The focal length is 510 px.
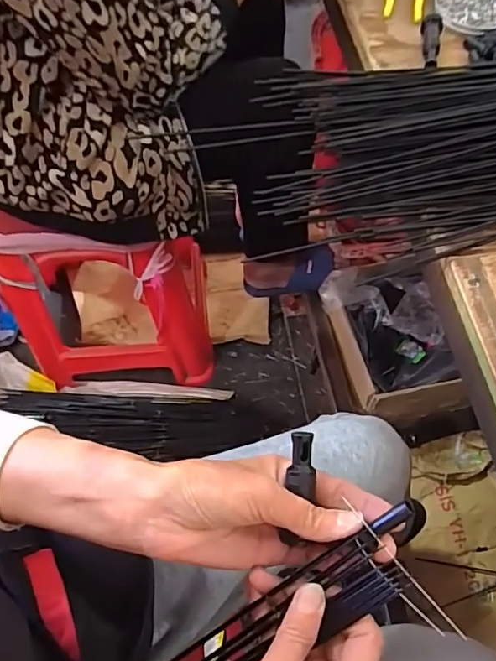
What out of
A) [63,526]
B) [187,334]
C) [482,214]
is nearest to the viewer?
[63,526]

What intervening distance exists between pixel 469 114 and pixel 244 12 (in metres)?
0.572

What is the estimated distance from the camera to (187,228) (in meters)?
0.847

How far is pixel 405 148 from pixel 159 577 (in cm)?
45.5

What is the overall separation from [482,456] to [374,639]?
2.967 feet

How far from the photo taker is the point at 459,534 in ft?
3.179

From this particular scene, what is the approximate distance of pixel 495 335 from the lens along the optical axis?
0.419 meters

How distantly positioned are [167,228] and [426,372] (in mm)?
549

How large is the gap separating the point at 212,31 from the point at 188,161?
15.1 centimetres

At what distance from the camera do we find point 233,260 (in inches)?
55.42

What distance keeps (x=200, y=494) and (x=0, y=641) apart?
231 millimetres

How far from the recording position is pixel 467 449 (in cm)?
104.9

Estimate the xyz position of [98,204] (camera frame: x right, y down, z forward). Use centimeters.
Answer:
(-19.8, -15.8, 76.3)

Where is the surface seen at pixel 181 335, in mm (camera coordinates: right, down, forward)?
(-137, 26, 1130)

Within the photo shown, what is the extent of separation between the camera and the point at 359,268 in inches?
42.45

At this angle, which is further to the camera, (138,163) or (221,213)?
(221,213)

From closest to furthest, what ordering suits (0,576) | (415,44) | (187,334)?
1. (0,576)
2. (415,44)
3. (187,334)

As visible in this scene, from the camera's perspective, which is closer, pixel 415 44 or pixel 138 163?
pixel 415 44

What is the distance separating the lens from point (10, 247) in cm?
90.1

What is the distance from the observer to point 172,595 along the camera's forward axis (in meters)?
0.425

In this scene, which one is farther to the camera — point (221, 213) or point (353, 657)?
point (221, 213)

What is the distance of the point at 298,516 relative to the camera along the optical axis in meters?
0.269

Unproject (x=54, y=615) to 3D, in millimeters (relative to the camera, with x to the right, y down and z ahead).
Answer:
(-148, 220, 369)
